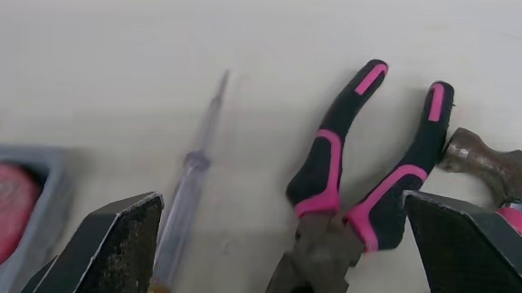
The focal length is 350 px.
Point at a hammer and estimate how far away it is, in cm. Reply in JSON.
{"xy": [492, 173], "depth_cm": 15.4}
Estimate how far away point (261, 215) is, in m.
0.16
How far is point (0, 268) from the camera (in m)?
0.14
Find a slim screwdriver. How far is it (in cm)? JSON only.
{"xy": [185, 202], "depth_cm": 16.6}
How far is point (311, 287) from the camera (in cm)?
12.6
